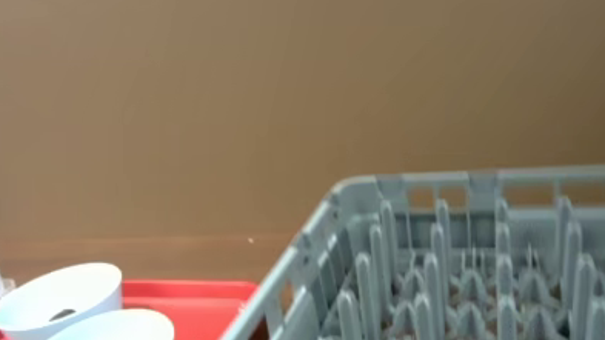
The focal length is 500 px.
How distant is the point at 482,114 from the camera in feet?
1.853

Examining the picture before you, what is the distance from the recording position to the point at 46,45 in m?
0.693

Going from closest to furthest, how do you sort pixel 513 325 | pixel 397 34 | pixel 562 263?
pixel 513 325
pixel 562 263
pixel 397 34

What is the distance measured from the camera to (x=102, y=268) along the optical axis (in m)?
0.549

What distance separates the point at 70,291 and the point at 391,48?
442mm

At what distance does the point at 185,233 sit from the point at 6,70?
0.327 metres

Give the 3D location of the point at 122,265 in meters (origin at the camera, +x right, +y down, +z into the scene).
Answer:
(-0.235, 0.127, 0.668)

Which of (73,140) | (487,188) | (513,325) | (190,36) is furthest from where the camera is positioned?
(73,140)

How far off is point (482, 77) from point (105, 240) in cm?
58.0

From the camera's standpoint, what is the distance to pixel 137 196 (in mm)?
731

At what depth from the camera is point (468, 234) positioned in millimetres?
507

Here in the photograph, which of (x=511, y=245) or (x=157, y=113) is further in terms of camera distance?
(x=157, y=113)

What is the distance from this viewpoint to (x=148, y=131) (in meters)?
0.692

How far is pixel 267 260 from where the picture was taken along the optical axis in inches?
23.94

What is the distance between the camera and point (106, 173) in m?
0.732

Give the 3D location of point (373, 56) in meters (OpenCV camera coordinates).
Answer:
(0.083, -0.130, 0.579)

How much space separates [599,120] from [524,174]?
0.467 feet

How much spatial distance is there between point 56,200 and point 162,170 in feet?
0.639

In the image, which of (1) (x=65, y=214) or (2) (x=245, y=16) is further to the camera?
(1) (x=65, y=214)

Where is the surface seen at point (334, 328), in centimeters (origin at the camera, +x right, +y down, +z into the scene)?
(2.9, 14.0, 43.0)

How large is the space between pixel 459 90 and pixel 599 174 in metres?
0.181

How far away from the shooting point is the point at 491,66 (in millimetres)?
547

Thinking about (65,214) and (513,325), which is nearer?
(513,325)
